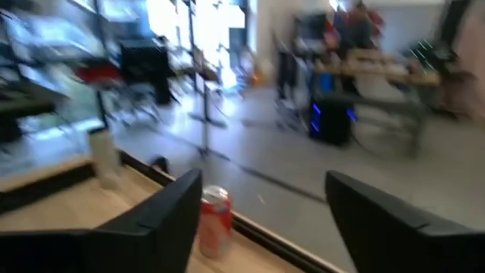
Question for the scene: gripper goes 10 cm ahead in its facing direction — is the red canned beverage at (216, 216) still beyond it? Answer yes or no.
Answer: yes
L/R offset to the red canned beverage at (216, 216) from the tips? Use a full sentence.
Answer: The side-to-side move that centers the gripper on the red canned beverage at (216, 216) is 0.062 m left.
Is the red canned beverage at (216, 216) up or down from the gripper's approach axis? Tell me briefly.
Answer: Go down.
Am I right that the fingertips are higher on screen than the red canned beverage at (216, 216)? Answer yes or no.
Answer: Yes.
